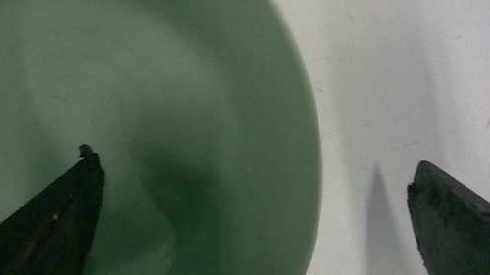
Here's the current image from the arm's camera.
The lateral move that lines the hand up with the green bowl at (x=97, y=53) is 4.5 cm left.
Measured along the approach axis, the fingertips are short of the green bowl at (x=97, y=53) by 2.3 cm.
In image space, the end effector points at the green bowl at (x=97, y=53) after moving up.
